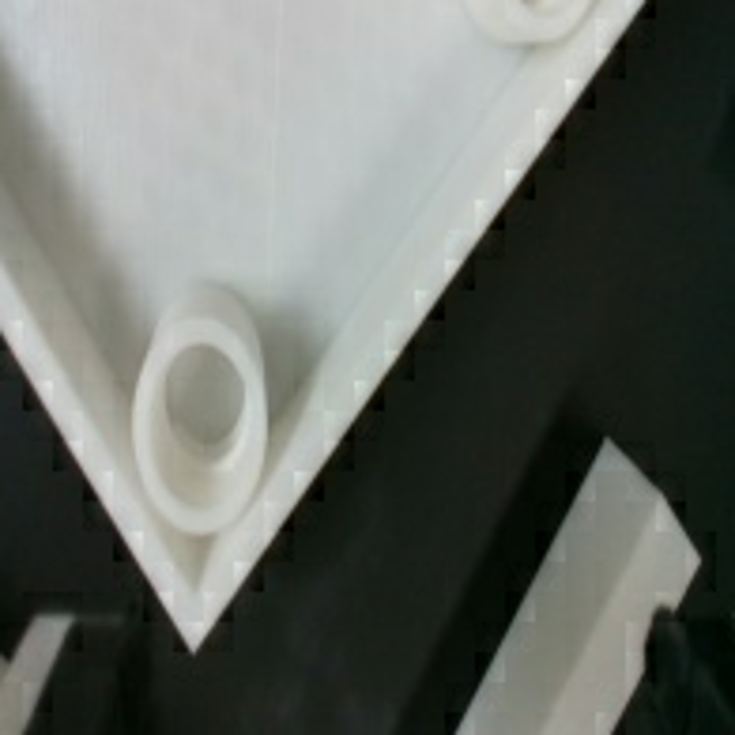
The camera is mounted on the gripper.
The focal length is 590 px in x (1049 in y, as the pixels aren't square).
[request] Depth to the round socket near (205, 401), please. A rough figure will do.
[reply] 0.18 m.
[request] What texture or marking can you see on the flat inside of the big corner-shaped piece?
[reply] It has faint, fine straight lines running along it.
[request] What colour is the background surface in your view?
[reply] Very dark, nearly black
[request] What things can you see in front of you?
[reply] I can see a white tray-like piece with raised edges and hollow round posts in its corners, a separate pale bar, and part of another pale piece, all against a dark surface.
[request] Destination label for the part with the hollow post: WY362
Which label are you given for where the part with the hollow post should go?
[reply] The part with the hollow post should go to WY362.
